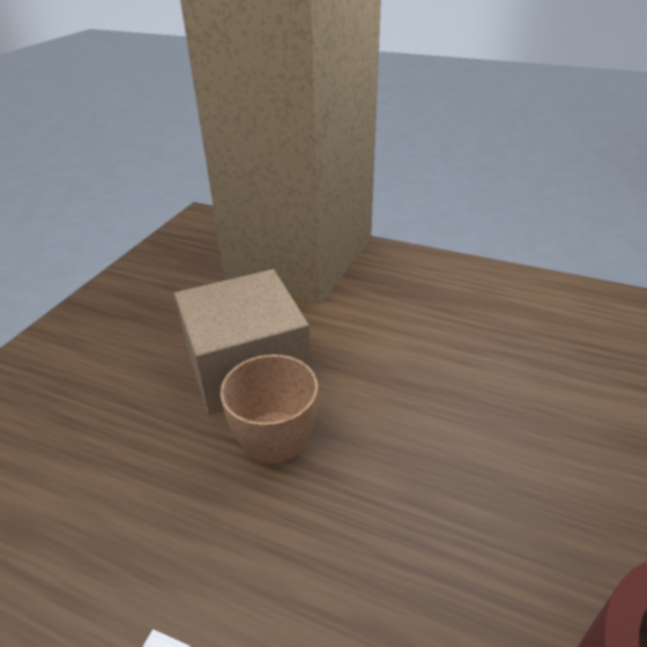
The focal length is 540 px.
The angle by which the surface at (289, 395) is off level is 76°.
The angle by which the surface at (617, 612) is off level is 0°.
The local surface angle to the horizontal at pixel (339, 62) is 90°.
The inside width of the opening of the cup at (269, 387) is 0.052 meters.
